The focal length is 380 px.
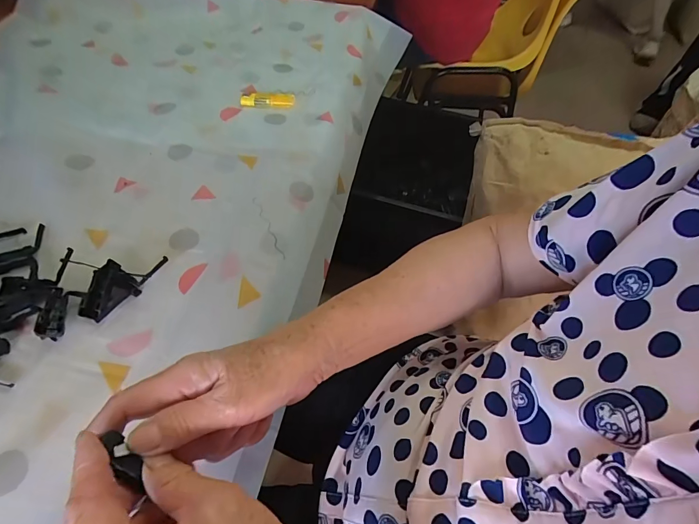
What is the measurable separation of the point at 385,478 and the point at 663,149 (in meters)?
0.291

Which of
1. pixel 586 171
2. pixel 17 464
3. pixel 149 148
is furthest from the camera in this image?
pixel 586 171

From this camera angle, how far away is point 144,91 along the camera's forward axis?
1.856ft

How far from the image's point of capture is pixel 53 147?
1.599 ft

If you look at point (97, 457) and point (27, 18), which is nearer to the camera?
point (97, 457)

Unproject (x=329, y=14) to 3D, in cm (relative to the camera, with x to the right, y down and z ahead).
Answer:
(-3.7, -47.0, 71.3)

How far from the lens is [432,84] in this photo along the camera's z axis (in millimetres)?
1015

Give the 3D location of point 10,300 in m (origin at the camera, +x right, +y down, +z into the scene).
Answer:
(-0.315, 0.036, 0.348)

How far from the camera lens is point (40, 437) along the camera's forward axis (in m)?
0.296

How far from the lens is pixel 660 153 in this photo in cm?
23.1

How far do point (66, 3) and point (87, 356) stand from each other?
68.7 cm

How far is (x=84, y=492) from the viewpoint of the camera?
174 millimetres

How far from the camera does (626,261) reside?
22.1 cm

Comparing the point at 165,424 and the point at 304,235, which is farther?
the point at 304,235

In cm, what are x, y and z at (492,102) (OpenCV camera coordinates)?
(40.6, -45.3, 106.3)

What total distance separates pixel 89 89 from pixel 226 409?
60.5cm

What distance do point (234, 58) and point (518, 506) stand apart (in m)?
0.702

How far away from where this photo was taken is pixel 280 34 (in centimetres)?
70.0

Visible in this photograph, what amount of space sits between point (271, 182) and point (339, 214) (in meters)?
0.097

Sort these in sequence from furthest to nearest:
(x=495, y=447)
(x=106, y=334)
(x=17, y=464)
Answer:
(x=106, y=334)
(x=17, y=464)
(x=495, y=447)

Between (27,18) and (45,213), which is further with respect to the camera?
(27,18)

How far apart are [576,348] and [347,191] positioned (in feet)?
1.189

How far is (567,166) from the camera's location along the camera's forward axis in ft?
1.953
